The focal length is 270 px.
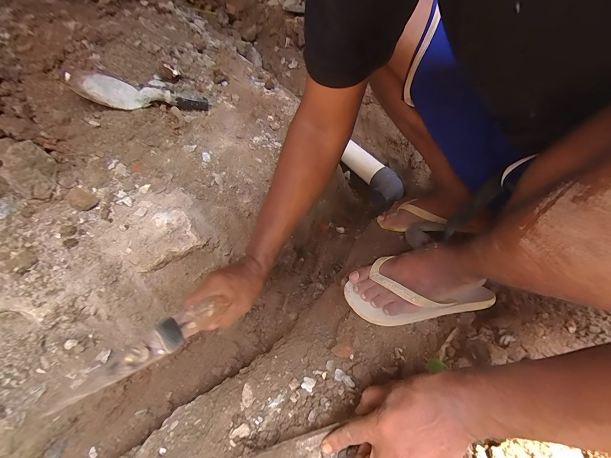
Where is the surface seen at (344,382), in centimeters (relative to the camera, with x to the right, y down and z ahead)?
(5.6, 22.0, 38.6)

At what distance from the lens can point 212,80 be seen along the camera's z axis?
0.782 metres

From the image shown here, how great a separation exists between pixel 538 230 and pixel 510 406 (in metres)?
0.164

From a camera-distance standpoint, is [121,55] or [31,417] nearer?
[31,417]

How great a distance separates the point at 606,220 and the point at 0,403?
77.0 centimetres

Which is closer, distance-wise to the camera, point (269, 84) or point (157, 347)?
point (157, 347)

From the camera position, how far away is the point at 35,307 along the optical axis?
17.39 inches

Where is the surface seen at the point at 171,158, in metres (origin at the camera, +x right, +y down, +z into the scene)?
(-0.305, -0.160, 0.611)

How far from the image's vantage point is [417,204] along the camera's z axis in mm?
590

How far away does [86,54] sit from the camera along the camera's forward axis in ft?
2.081

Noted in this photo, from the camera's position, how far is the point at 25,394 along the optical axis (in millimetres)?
453

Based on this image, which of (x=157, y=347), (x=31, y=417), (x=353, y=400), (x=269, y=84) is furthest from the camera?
(x=269, y=84)

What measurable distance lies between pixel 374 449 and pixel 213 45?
3.786 feet

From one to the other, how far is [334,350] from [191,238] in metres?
0.345

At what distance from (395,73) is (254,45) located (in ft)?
4.202

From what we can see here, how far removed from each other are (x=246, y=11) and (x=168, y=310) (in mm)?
1854

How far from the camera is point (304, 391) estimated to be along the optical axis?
0.401 meters

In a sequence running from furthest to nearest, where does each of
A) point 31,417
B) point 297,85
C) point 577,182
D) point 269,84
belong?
point 297,85
point 269,84
point 31,417
point 577,182

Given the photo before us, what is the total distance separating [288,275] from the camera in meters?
0.734

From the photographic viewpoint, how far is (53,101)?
0.586 m

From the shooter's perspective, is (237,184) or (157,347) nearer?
(157,347)

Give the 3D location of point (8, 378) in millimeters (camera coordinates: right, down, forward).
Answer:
(-492, 247, 445)

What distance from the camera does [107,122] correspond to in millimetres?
594
